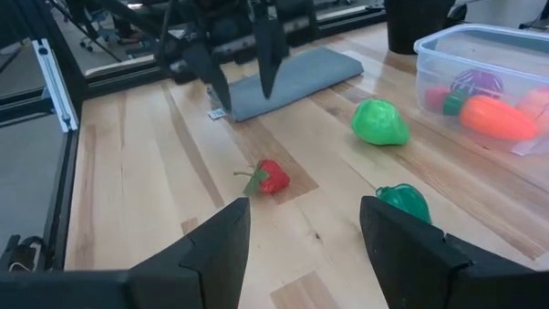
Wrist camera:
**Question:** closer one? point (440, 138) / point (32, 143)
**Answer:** Point (440, 138).

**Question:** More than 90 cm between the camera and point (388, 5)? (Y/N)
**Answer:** N.

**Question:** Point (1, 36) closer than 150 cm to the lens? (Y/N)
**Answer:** N.

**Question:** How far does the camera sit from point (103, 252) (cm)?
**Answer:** ~25.5 cm.

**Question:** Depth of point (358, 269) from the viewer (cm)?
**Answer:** ~21.8 cm.

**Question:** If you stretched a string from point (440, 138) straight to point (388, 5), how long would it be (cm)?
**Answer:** ~31.0 cm.

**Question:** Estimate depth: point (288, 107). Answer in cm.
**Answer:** ~42.8 cm.

